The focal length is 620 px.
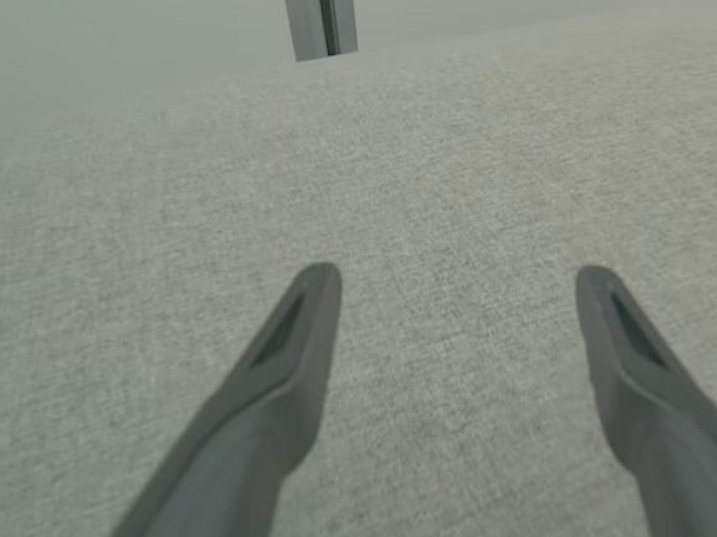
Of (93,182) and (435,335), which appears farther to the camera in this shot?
(93,182)

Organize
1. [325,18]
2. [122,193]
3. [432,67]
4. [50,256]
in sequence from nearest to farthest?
[50,256] < [122,193] < [432,67] < [325,18]

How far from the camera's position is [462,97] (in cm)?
24.8

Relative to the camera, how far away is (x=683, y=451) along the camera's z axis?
6.6 cm

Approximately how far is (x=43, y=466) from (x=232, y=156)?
12.4cm

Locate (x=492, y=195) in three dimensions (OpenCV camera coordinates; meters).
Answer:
(0.042, -0.023, 0.188)

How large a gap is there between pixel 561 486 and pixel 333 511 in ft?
0.143

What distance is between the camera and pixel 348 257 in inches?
6.88

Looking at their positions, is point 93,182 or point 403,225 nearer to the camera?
point 403,225

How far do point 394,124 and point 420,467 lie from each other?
14.6cm

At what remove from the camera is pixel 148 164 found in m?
0.234

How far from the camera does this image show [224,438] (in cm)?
7.8

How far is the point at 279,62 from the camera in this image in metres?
0.603

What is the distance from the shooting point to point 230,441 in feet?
0.257

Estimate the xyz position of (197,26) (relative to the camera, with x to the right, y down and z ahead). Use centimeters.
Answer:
(-13.9, -21.4, 56.7)

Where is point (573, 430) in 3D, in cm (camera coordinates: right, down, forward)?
(4.4, 3.4, 12.4)

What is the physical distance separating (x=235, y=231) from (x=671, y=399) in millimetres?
144

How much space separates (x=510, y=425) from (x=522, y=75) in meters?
0.183

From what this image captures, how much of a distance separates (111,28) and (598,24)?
0.418 meters

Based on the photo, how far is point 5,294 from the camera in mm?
183

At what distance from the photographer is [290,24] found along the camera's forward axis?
586 millimetres

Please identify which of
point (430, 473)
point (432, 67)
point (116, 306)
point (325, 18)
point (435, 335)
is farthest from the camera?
point (325, 18)

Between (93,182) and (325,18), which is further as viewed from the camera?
(325,18)
